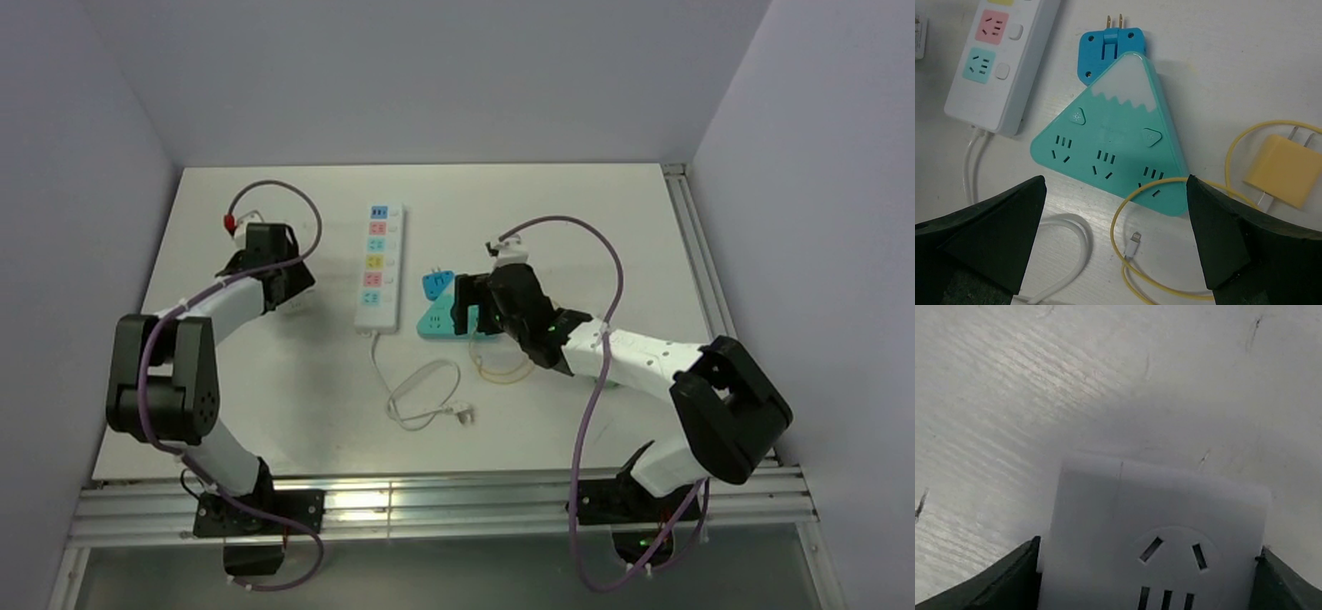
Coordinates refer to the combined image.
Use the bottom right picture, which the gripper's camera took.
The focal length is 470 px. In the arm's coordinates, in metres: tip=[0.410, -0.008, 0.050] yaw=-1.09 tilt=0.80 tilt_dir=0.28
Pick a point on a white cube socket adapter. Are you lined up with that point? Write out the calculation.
White cube socket adapter: at (1151, 573)
Where the gripper would land if lowered vertically: (1148, 553)
Offset right in the image: about -0.003 m
Offset up in the image: about -0.001 m
Image right, in the arm's axes = (cos(yaw), sin(yaw)) = (cos(-1.09), sin(-1.09)) = (0.462, -0.887)
Image up, in the arm's axes = (-sin(yaw), cos(yaw)) = (0.887, 0.462)
Move = offset right * image right + offset up * image up = -0.003 * (0.462, -0.887) + (-0.001) * (0.887, 0.462) = (-0.002, 0.002) m
New position = tip + move = (0.410, -0.008) + (-0.002, 0.002) = (0.408, -0.006) m
Length of the move = sqrt((-0.002)^2 + 0.002^2) = 0.003 m
Lined up (within 0.02 m)? 0.003 < 0.02, so yes
